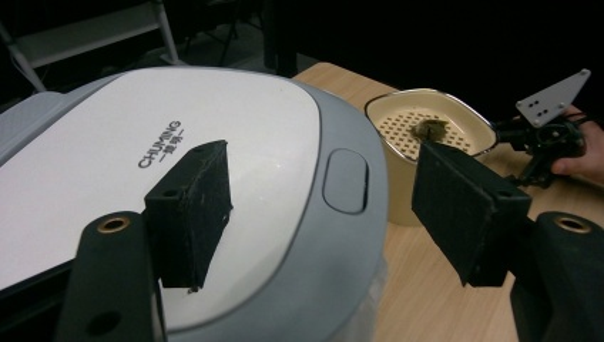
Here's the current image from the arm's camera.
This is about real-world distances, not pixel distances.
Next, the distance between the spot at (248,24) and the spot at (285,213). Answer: They're about 2784 mm apart.
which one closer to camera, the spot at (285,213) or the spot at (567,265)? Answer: The spot at (567,265) is closer.
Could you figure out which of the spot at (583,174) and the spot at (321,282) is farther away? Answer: The spot at (583,174), by depth.
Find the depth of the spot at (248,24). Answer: I'd say 2586 mm.
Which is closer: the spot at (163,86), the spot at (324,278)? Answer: The spot at (324,278).
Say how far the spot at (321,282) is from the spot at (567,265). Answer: Best guess: 76 mm.
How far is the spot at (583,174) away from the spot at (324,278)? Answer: My estimate is 490 mm.
